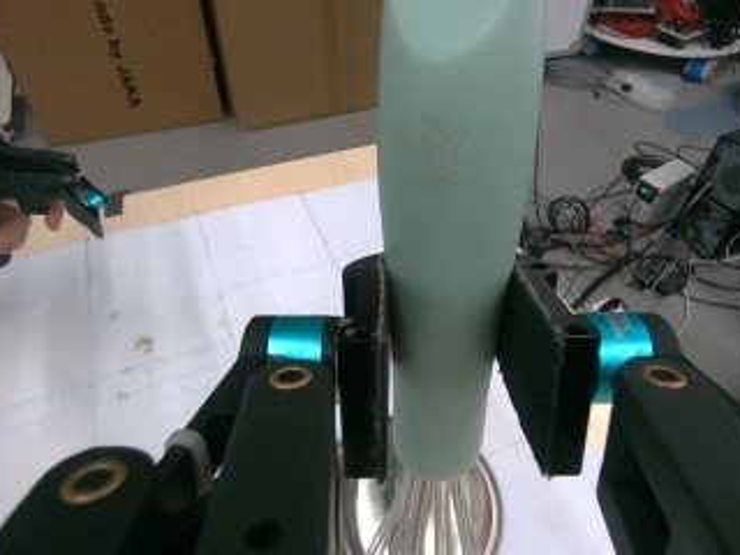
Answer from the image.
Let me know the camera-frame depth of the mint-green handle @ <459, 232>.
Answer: Looks like 8 cm.
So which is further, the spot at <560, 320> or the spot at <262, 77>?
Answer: The spot at <262, 77>.
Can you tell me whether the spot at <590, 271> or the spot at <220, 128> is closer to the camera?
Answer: I'd say the spot at <590, 271>.
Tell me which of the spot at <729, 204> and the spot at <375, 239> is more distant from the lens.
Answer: The spot at <729, 204> lies farther out.
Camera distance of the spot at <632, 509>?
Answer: 7 cm from the camera.
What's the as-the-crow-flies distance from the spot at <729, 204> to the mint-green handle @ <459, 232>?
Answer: approx 165 cm
